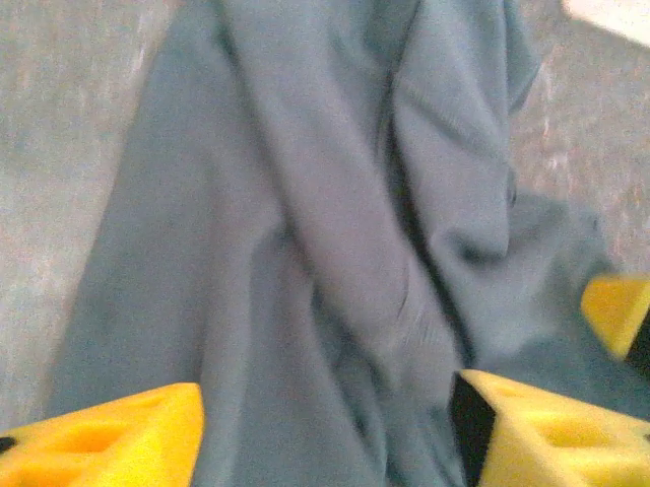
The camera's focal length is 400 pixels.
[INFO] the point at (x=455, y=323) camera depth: 0.189 m
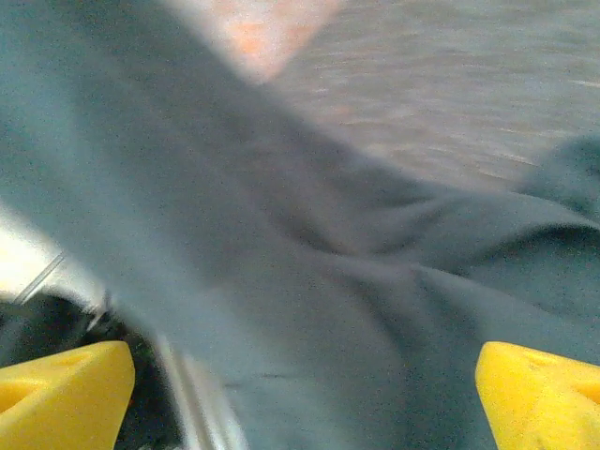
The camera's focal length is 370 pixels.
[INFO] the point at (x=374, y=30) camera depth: 0.459 m
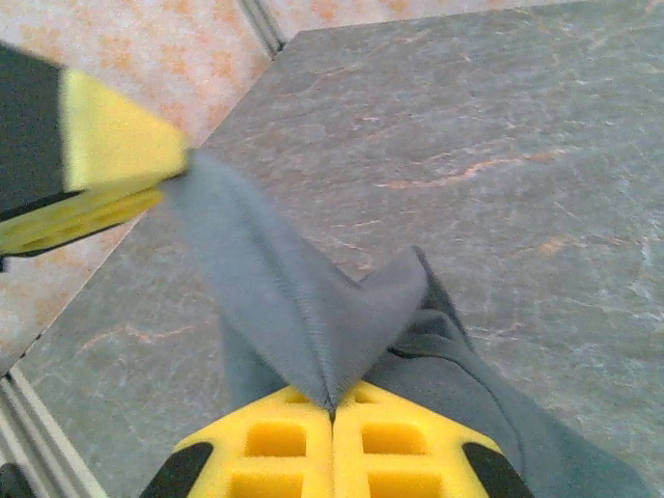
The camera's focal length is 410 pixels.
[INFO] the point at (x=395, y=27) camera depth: 0.615 m
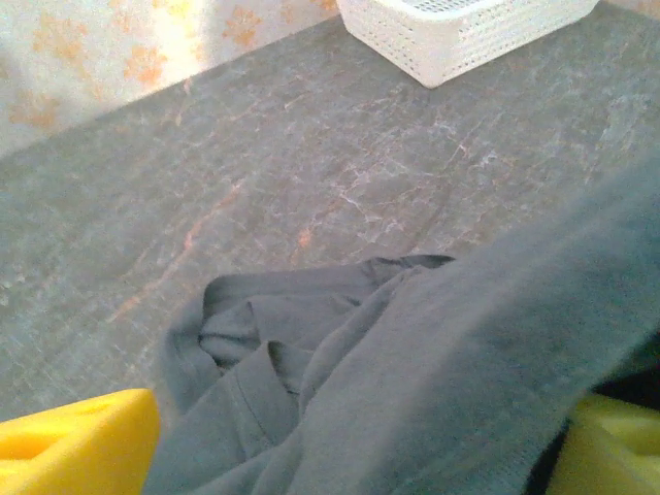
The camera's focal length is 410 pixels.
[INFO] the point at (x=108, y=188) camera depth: 0.447 m
